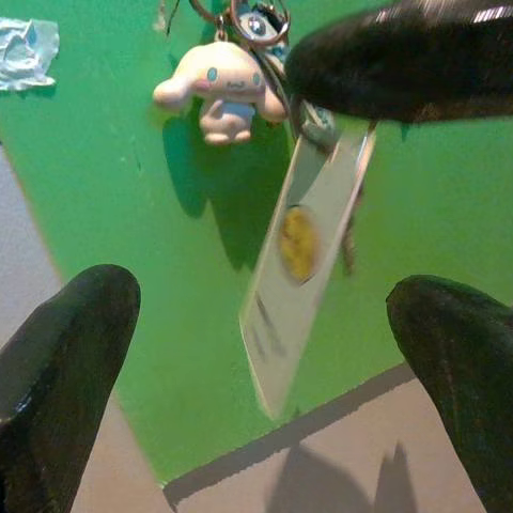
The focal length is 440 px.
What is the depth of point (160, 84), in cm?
17.5
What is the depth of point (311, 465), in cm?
39.6
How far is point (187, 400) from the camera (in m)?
0.271
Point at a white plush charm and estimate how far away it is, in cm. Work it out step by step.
Pixel: (217, 72)
Edge pixels: (200, 126), (256, 62)
Size in the image = √((256 - 200)² + (126 - 62)²) = 85 px
Physical size ≈ 3.4 cm
Depth = focal length · physical size / size in the image = 440 · 3.4 / 85 = 17.6 cm
